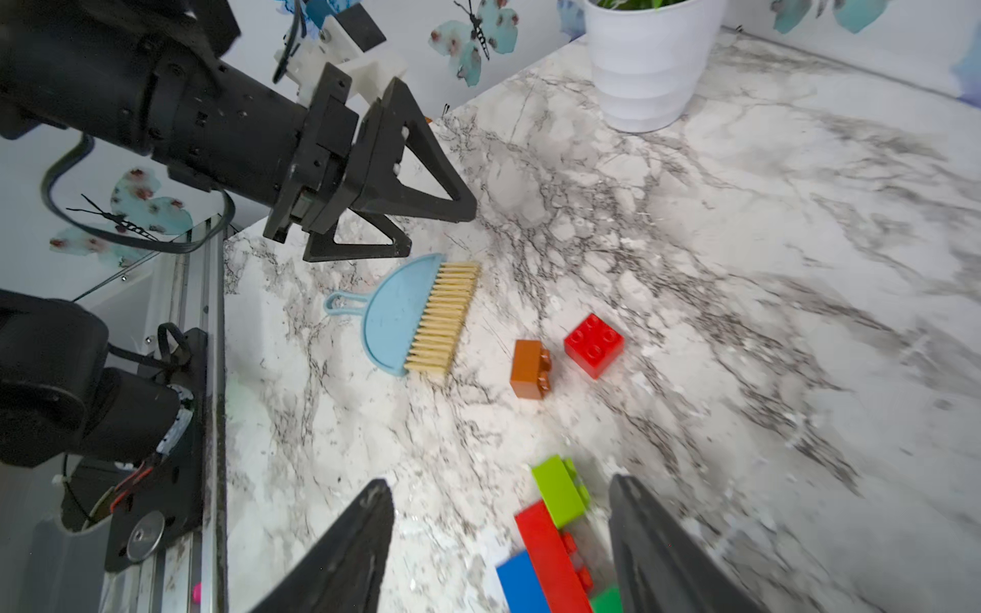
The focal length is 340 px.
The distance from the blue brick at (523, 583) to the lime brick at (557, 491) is 2 inches.
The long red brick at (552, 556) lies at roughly 7 inches from the camera.
